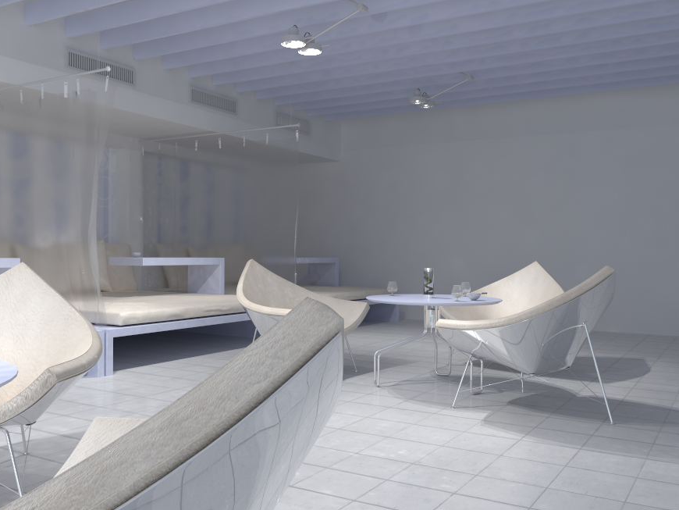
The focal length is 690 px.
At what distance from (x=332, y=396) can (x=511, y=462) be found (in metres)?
2.09

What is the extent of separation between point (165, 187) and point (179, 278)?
958mm

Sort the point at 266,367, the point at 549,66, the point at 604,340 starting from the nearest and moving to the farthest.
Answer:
the point at 266,367
the point at 549,66
the point at 604,340

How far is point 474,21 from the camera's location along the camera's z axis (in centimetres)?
513

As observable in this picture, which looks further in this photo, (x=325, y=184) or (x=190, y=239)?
(x=325, y=184)

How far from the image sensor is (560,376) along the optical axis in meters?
4.65

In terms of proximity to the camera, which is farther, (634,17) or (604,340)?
(604,340)

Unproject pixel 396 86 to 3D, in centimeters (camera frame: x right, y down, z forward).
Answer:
(57, -170, 700)

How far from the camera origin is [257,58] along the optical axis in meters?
6.13

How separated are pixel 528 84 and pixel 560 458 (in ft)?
16.6

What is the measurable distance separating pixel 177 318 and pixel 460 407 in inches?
89.3

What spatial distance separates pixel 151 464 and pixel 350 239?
8391 millimetres

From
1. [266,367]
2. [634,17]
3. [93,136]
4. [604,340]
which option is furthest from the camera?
[604,340]

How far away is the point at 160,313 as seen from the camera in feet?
15.8

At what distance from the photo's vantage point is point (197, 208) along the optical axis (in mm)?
6916

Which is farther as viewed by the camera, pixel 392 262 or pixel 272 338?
pixel 392 262

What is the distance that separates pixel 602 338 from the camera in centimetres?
678

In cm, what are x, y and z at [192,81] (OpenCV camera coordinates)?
(-140, -165, 657)

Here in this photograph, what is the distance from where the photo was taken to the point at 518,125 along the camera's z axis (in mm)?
7889

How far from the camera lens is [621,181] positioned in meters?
7.35

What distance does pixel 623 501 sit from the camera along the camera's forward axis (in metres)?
2.30

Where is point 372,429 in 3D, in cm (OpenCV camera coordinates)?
(15, 80, 316)

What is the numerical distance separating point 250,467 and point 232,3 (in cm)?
473
